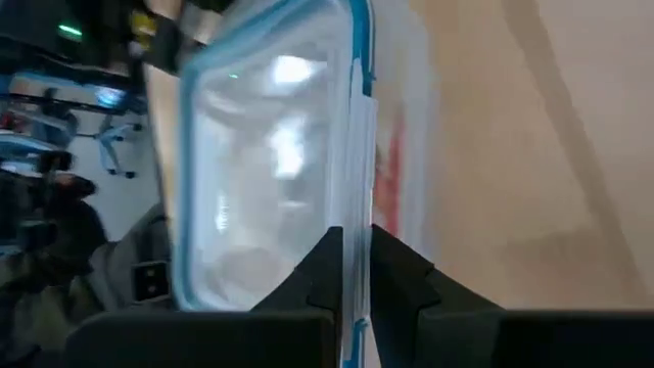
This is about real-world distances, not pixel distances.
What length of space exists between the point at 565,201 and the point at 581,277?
3.3 cm

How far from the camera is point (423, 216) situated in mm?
190

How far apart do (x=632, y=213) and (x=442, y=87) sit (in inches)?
3.87

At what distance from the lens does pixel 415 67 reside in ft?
0.612

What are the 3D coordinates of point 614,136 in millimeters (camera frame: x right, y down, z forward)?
(118, -20, 134)

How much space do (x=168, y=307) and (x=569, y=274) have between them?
0.382m

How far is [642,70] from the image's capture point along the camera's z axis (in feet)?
0.418

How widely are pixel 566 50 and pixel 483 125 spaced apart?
44 mm

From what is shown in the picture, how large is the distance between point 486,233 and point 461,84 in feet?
0.255

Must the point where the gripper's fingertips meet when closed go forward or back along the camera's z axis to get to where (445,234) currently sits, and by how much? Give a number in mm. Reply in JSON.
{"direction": "forward", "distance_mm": 73}

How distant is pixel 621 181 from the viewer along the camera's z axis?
13.3cm

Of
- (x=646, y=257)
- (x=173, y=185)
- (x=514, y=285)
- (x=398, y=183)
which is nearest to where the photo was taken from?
(x=646, y=257)

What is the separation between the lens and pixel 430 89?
0.597 ft

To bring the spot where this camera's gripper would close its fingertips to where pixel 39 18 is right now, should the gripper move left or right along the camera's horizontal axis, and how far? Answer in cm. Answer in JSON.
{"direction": "left", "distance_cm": 21.8}

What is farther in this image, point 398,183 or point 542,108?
point 398,183

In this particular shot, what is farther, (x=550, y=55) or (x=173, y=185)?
(x=173, y=185)

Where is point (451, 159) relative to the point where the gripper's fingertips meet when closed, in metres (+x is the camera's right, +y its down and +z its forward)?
(0.057, -0.032, 0.068)

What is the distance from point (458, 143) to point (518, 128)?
0.094 ft

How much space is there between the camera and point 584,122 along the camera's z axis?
0.140 m

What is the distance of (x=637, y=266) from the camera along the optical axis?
131 millimetres

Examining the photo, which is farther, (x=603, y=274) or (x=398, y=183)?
(x=398, y=183)

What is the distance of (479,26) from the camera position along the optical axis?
0.531 feet

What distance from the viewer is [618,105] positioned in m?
0.132

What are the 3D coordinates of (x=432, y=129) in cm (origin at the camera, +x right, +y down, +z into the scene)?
(6.0, -3.1, 18.3)

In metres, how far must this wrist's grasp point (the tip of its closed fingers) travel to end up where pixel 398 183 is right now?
0.098

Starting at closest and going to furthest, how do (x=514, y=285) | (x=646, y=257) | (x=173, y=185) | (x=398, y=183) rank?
(x=646, y=257)
(x=514, y=285)
(x=398, y=183)
(x=173, y=185)

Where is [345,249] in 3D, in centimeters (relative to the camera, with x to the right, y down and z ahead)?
(0.6, 1.7, 8.7)
